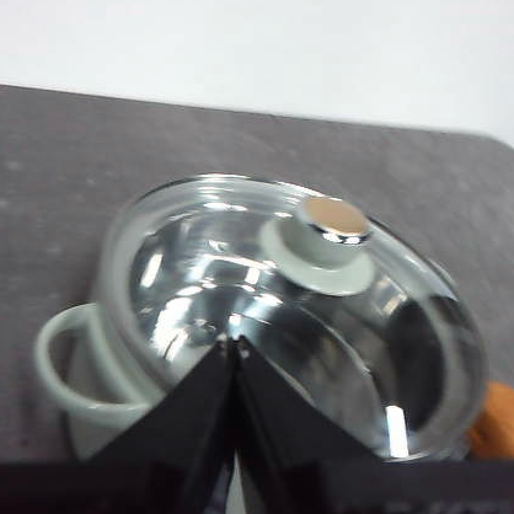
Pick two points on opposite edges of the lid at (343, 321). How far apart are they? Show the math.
True size ~ 24.0 cm
Edge pixels: (105, 246), (484, 366)
Size in pixels = sqrt((484 - 105)**2 + (366 - 246)**2) = 398 px
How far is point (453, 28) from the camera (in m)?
0.959
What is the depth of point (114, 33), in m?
0.745
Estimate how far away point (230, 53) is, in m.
0.834
